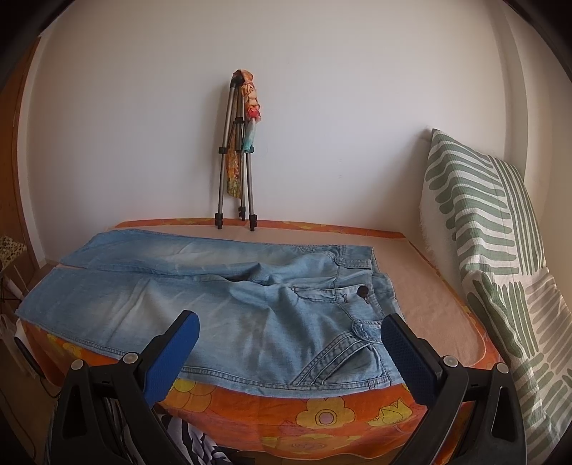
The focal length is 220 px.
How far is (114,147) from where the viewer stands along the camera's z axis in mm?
595

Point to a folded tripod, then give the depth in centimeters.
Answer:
(223, 168), 67.1 centimeters

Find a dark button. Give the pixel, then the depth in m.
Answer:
(364, 292), 0.391 m

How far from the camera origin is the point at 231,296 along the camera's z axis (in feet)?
1.277

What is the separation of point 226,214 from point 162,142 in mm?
372

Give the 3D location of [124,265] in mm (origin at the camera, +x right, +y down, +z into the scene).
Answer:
(-418, 43, 448)

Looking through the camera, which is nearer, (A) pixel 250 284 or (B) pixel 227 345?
(B) pixel 227 345

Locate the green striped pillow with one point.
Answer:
(486, 243)

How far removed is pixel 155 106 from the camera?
54.6 centimetres

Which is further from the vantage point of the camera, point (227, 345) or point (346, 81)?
point (346, 81)

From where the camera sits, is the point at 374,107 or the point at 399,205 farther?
the point at 399,205

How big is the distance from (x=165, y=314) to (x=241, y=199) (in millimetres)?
505

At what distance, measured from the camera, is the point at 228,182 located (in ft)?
2.323

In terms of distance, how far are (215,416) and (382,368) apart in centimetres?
23.0

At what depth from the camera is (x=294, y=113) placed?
630 mm

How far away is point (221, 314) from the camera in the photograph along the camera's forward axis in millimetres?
354

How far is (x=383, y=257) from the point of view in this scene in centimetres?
52.3

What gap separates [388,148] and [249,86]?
0.522 m

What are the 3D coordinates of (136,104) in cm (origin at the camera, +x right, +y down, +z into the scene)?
(-55.1, -52.4, 52.7)

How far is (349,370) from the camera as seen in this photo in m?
0.254
